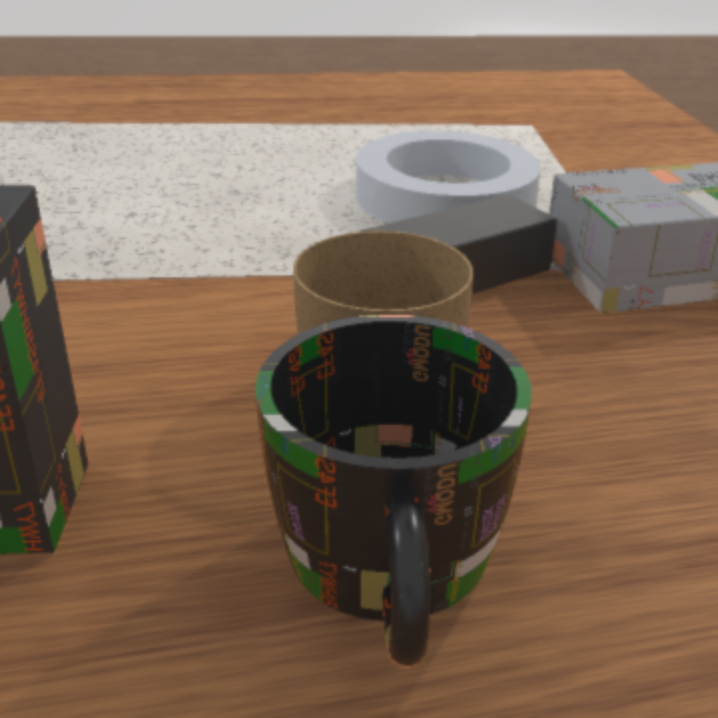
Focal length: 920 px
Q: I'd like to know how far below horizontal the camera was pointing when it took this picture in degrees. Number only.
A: 32
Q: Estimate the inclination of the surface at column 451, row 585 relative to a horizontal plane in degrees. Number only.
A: 79
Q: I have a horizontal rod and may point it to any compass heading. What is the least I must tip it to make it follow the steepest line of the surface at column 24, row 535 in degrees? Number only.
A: 90
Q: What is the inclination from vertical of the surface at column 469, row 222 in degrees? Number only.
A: 90
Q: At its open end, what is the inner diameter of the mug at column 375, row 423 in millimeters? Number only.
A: 73
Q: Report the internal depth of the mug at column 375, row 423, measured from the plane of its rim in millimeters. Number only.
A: 63
